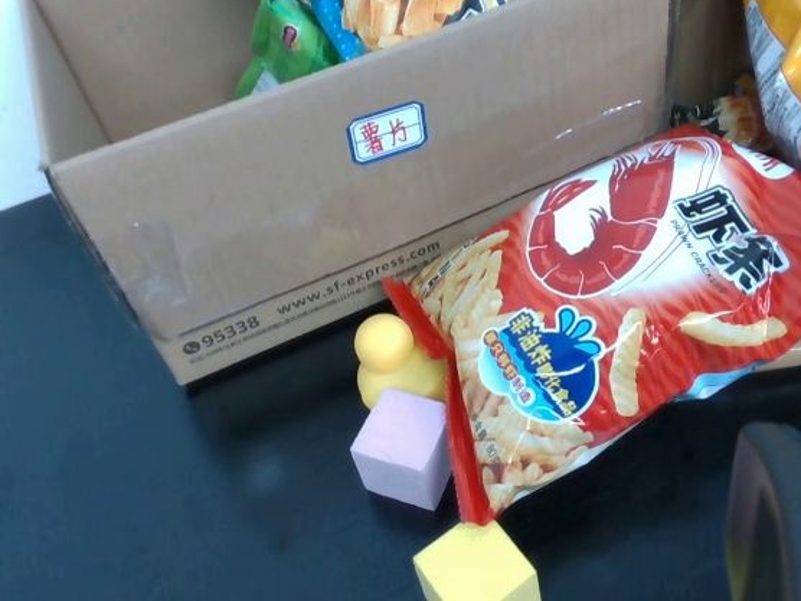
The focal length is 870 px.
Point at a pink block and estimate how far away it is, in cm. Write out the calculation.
Location: (398, 450)
Endpoints: (389, 496), (420, 398)
Apparent size = √((420 − 389)² + (496 − 398)²) = 103 px
Real size ≈ 4.7 cm
Distance = focal length × real size ÷ apparent size = 870 × 4.7 ÷ 103 = 39.7 cm
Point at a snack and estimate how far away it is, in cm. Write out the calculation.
Location: (677, 263)
Endpoints: (575, 178), (697, 395)
Apparent size = √((697 − 575)² + (395 − 178)²) = 249 px
Real size ≈ 11.3 cm
Distance = focal length × real size ÷ apparent size = 870 × 11.3 ÷ 249 = 39.5 cm
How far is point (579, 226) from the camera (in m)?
0.393
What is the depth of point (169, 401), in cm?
47.5
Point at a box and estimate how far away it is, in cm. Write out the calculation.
Location: (238, 219)
Endpoints: (55, 193), (673, 6)
Apparent size = √((673 − 55)² + (193 − 6)²) = 646 px
Real size ≈ 30.6 cm
Distance = focal length × real size ÷ apparent size = 870 × 30.6 ÷ 646 = 41.2 cm
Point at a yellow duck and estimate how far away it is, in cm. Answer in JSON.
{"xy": [392, 362], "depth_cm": 43.1}
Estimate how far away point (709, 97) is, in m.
0.555
